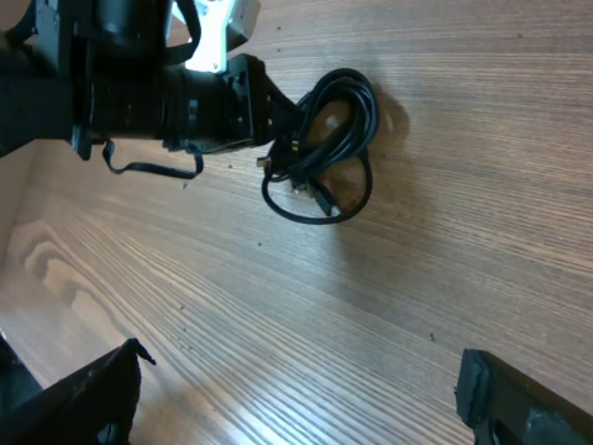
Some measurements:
is pixel (17,345) further away than 45 centimetres from cam
Yes or no? -> yes
Of pixel (288,343) and pixel (78,303), which one is farther from the camera? -> pixel (78,303)
Which is closest to the camera between pixel (321,147) and pixel (267,211)? -> pixel (321,147)
